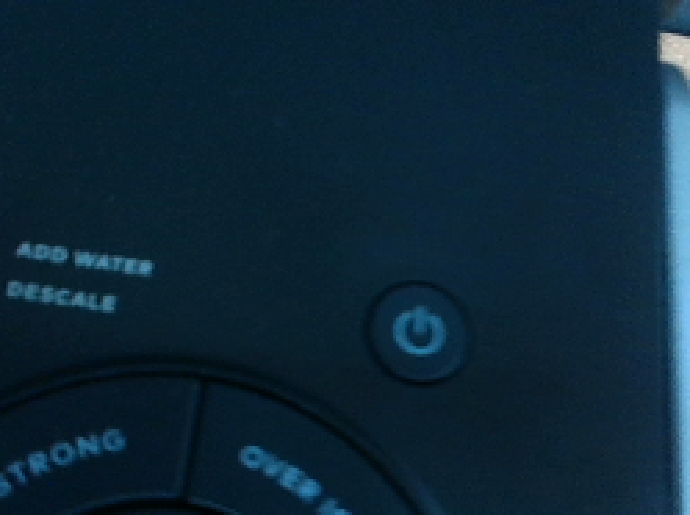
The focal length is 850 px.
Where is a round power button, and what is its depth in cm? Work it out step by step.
Position in the image: (417, 328)
Edges: (369, 333), (466, 333)
Size in the image = 466 - 369 = 97 px
Physical size ≈ 1.1 cm
Distance from the camera = focal length × physical size / size in the image = 850 × 1.1 / 97 = 9.6 cm
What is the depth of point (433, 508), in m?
0.092
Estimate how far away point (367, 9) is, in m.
0.112
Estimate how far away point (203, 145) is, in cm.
10.2
